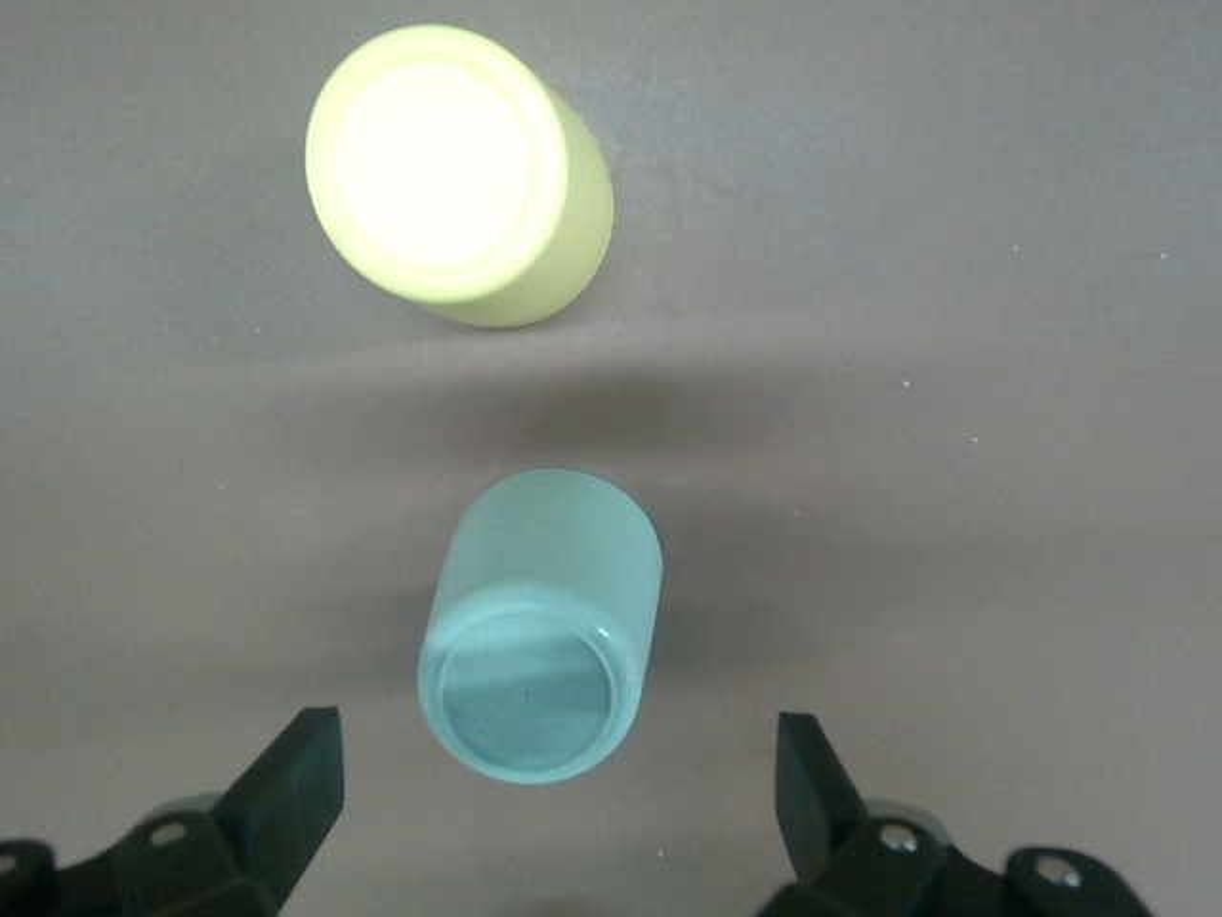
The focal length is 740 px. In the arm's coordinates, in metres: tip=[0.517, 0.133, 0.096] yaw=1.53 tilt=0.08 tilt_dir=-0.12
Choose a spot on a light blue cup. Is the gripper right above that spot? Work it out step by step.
Light blue cup: pixel (545, 606)
Spot straight below the gripper: (571, 689)
Gap right in the image ≈ -0.006 m
Gap up in the image ≈ 0.021 m
Image right, in the arm's axes = (cos(yaw), sin(yaw)) = (cos(1.53), sin(1.53)) = (0.041, 0.999)
Image up, in the arm's axes = (-sin(yaw), cos(yaw)) = (-0.999, 0.041)
Move = gap right * image right + gap up * image up = -0.006 * (0.041, 0.999) + 0.021 * (-0.999, 0.041) = (-0.021, -0.005) m
Target = tip + move = (0.517, 0.133) + (-0.021, -0.005) = (0.496, 0.128) m
Distance to move = sqrt((-0.021)^2 + (-0.005)^2) = 0.022 m
Lined up (within 0.02 m)? 0.022 >= 0.02, so no
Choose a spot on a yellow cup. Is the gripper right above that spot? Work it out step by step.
Yellow cup: pixel (461, 186)
Spot straight below the gripper: (571, 689)
Gap right in the image ≈ -0.021 m
Gap up in the image ≈ 0.117 m
Image right, in the arm's axes = (cos(yaw), sin(yaw)) = (cos(1.53), sin(1.53)) = (0.041, 0.999)
Image up, in the arm's axes = (-sin(yaw), cos(yaw)) = (-0.999, 0.041)
Move = gap right * image right + gap up * image up = -0.021 * (0.041, 0.999) + 0.117 * (-0.999, 0.041) = (-0.118, -0.016) m
Target = tip + move = (0.517, 0.133) + (-0.118, -0.016) = (0.399, 0.117) m
Distance to move = sqrt((-0.118)^2 + (-0.016)^2) = 0.119 m
Lined up (within 0.02 m)? 0.119 >= 0.02, so no
